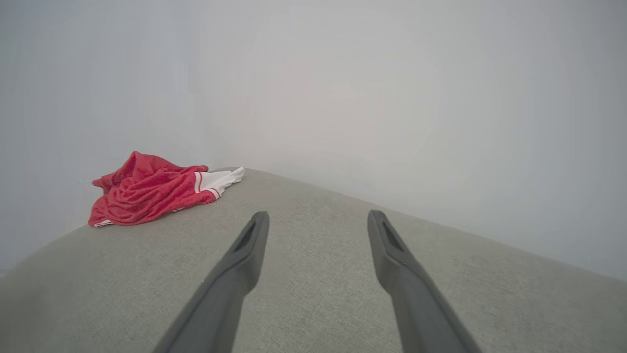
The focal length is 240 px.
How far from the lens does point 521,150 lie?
428mm

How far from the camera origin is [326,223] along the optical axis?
15.95 inches

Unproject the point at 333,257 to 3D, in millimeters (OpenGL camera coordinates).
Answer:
(28, -112, -333)

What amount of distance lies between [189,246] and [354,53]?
1.599 feet

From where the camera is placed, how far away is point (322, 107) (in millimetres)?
616

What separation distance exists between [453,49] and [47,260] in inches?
30.37

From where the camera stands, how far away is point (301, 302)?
0.898 ft

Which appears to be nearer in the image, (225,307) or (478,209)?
(225,307)

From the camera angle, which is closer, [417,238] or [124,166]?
[417,238]

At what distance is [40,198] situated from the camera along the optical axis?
67.7cm

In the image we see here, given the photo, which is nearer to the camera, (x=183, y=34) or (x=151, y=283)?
(x=151, y=283)

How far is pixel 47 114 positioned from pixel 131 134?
0.22m

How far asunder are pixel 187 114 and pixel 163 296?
2.825 ft

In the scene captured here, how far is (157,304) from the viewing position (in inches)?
11.16

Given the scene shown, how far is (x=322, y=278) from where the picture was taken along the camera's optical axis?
11.83 inches

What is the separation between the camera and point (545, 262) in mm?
339

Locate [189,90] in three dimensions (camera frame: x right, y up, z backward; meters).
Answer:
(-0.475, 0.324, -0.928)
